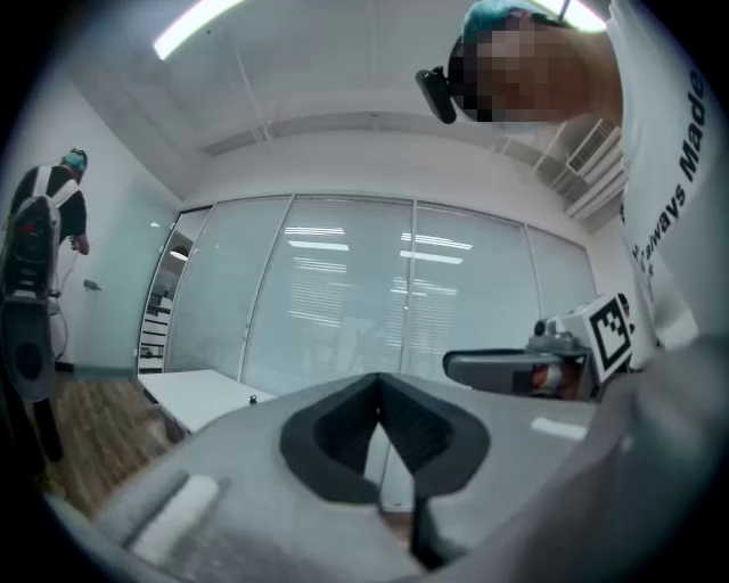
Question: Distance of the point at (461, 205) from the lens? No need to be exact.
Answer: ~1.3 m

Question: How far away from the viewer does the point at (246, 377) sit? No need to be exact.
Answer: ~1.0 m

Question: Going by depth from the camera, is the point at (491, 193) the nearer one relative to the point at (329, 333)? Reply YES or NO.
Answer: NO

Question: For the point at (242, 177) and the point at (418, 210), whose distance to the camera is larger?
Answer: the point at (242, 177)

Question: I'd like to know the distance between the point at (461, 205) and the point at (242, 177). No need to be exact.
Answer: ~2.5 m

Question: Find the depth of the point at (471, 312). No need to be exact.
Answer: ~1.1 m

